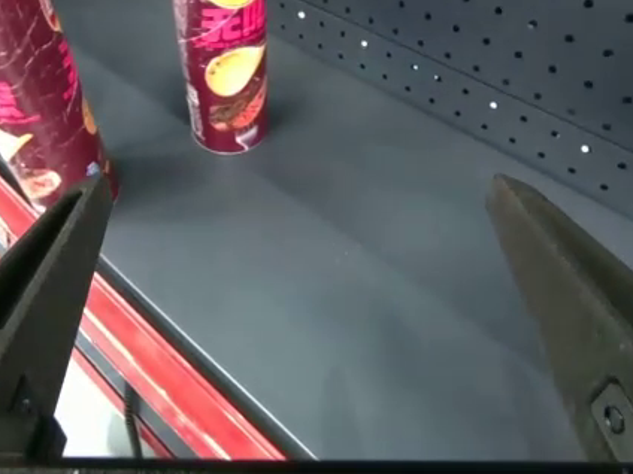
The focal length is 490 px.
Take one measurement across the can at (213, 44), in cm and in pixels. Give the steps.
True size ≈ 5.6 cm
Edge pixels: (179, 46), (264, 42)
Size in pixels = √((264 − 179)² + (46 − 42)²) = 85 px
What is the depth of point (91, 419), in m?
1.109
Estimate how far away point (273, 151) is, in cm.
39.9
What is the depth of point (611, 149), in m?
0.338
